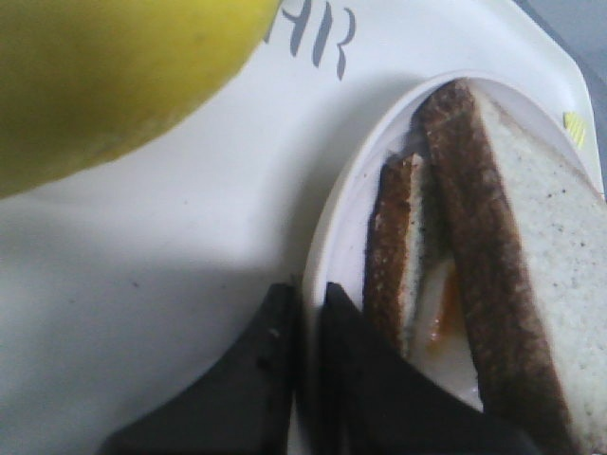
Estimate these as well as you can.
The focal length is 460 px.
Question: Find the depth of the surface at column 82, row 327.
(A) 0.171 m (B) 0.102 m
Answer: (B)

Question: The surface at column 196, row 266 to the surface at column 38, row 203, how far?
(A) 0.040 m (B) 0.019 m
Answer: (A)

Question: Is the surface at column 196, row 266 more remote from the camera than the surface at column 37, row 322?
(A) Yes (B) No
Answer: (A)

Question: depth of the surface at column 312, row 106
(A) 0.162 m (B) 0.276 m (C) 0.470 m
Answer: (A)

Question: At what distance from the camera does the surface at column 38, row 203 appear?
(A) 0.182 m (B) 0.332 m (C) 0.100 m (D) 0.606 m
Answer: (C)

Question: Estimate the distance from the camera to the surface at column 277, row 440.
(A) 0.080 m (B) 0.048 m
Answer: (A)

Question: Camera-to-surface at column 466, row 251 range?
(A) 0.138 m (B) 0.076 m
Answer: (A)

